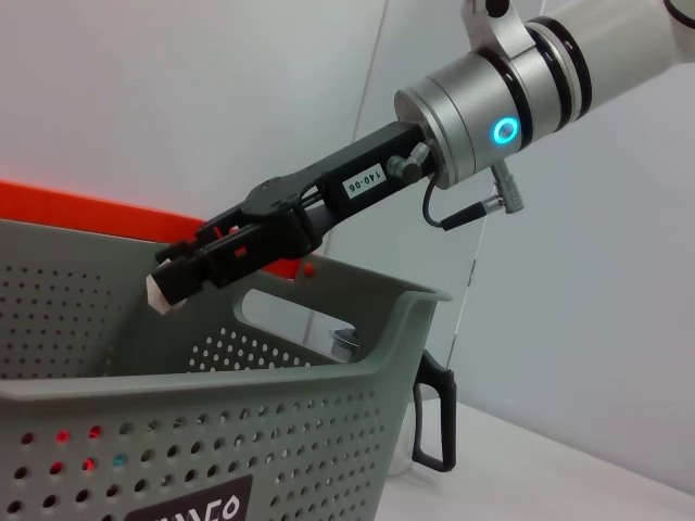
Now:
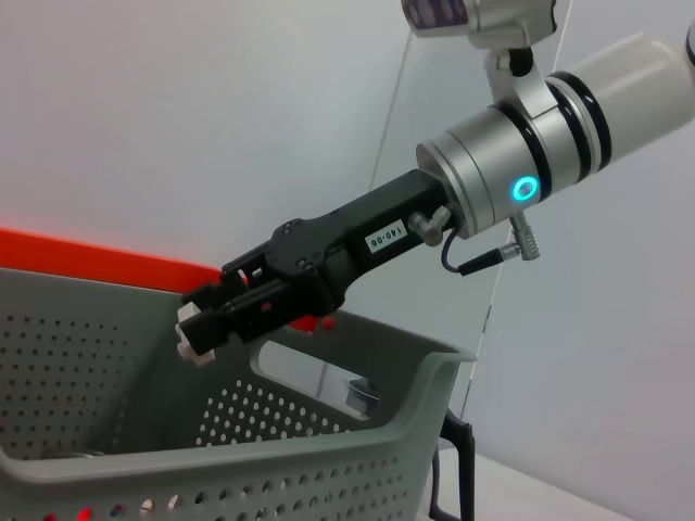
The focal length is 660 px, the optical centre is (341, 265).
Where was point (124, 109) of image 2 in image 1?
[99, 55]
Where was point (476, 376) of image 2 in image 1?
[461, 331]
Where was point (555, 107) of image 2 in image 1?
[533, 49]
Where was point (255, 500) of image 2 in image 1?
[234, 427]
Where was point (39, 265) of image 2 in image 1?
[19, 214]
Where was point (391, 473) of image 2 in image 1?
[368, 407]
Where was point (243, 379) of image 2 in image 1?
[227, 327]
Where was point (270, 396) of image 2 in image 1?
[254, 343]
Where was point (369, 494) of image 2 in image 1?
[347, 426]
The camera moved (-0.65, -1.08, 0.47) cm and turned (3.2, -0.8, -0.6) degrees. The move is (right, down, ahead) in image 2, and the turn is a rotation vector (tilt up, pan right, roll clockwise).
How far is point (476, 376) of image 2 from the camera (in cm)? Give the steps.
In image 1: (461, 331)
Lens distortion: small
With the camera's turn undone = (461, 331) rotated by (-3.2, 0.8, 0.6) degrees = (471, 370)
Parallax in y = 370 - 376 = -6 px, too small to triangulate
Depth by eye: about 98.2 cm
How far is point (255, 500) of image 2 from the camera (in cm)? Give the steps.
In image 1: (234, 427)
Lens distortion: small
With the camera's turn undone = (234, 427) rotated by (-3.2, 0.8, 0.6) degrees = (240, 465)
Parallax in y = 465 - 500 = -35 px
Pixels from centre = 465 - 265 = 200 px
Depth = (focal length * move down - pixels from centre * move ahead) / parallax = (660 * (-1.08) - 200 * 0.47) / (-35) = (-712.8 - 94) / (-35) = -806.8 / (-35) = 23.1 cm
